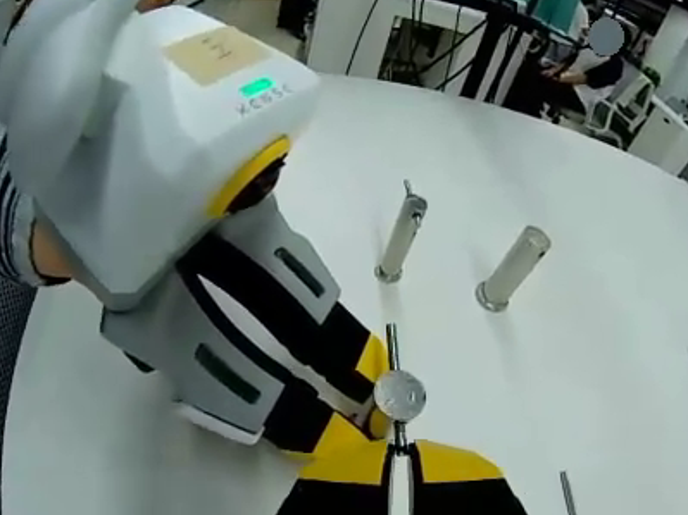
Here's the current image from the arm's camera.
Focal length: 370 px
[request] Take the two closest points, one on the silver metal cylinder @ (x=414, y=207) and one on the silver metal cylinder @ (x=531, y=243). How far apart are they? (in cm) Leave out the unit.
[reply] 5.8
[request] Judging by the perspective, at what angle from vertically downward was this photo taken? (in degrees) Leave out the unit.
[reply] 42
